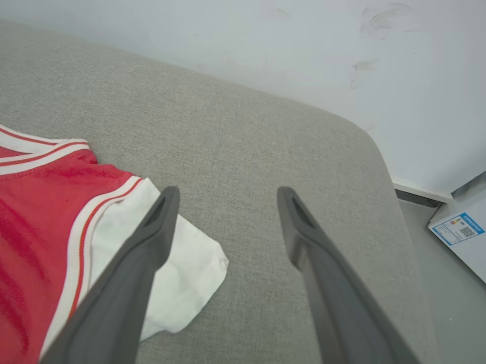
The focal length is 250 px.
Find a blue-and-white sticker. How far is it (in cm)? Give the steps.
Pixel: (459, 229)
Edge pixels: (453, 218), (463, 240)
Size in the image = sqrt((463 - 453)^2 + (240 - 218)^2) = 24 px
True size: about 7.3 cm
Depth = focal length * true size / size in the image = 250 * 7.3 / 24 = 76.0 cm
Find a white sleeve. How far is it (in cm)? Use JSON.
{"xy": [189, 277], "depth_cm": 20.6}
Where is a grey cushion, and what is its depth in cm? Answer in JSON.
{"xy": [223, 140], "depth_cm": 30.8}
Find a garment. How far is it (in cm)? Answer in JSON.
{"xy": [23, 214], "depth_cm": 19.4}
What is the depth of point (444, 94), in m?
0.541
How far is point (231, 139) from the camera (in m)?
0.314
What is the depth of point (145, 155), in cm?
26.5
